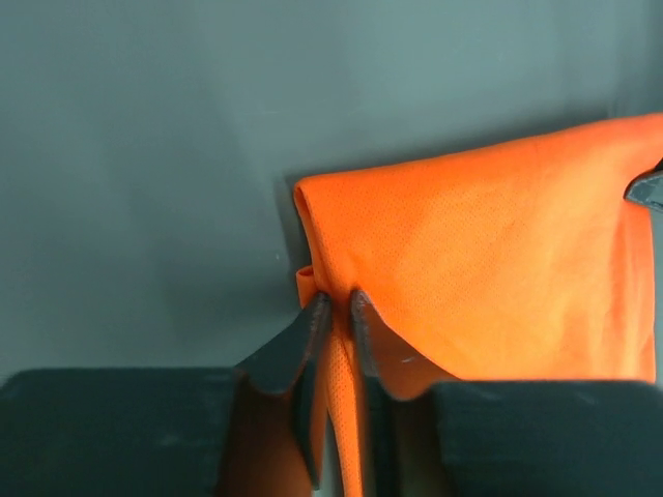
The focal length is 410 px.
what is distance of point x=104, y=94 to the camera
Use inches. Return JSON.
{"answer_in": 4.1}
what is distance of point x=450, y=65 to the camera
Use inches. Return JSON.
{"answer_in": 6.5}
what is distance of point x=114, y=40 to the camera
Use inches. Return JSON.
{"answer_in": 4.0}
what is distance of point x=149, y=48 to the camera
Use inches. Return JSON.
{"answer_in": 4.2}
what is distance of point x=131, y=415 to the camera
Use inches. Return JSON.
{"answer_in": 1.3}
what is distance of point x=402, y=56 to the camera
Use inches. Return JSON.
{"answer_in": 5.9}
